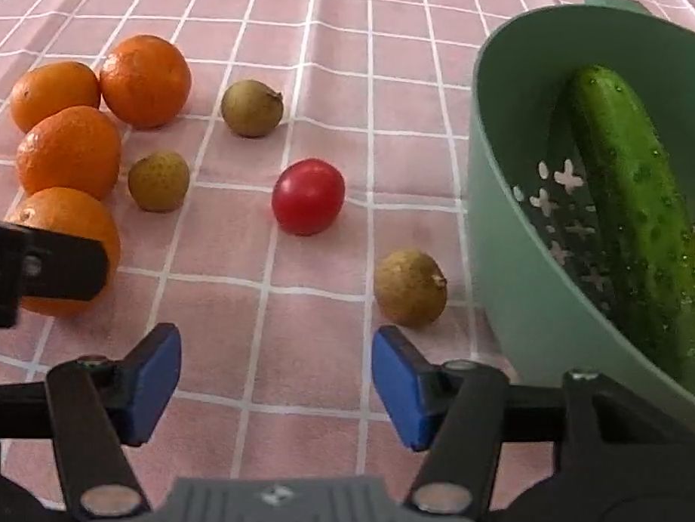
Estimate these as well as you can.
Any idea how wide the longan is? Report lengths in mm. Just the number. 25
